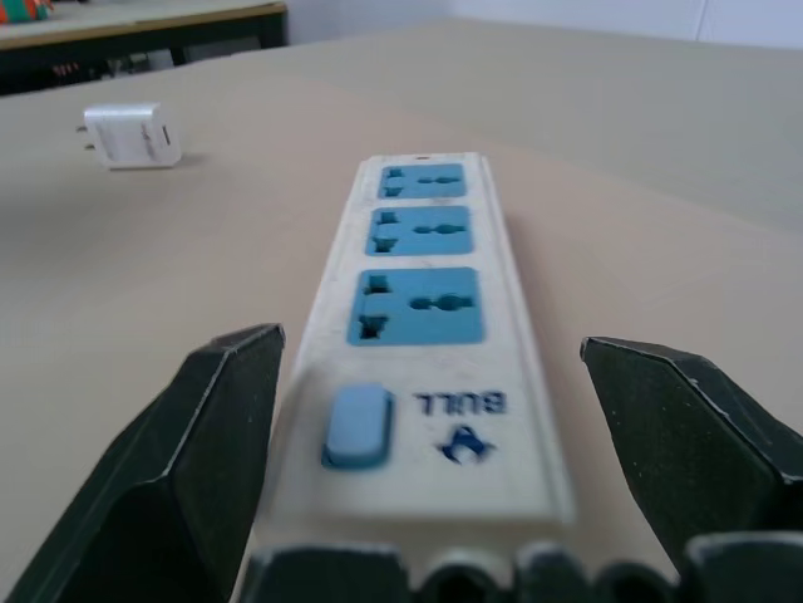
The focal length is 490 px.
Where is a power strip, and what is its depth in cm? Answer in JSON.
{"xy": [417, 440], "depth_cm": 9.5}
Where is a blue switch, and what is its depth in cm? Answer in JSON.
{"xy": [358, 436], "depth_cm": 9.1}
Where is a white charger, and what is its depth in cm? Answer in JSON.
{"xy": [132, 137], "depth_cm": 30.9}
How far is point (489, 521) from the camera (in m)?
0.081
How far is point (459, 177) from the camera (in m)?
0.207
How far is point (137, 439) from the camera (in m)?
0.061
